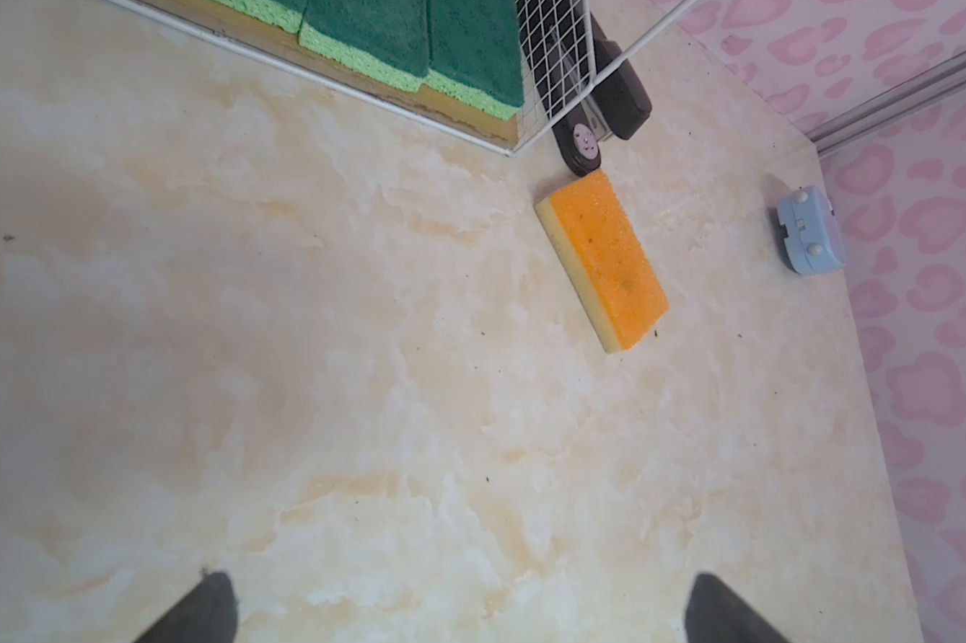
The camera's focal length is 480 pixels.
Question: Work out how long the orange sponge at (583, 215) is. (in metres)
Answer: I make the orange sponge at (583, 215) about 0.115m.

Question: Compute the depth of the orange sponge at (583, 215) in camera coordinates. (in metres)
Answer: About 0.346m.

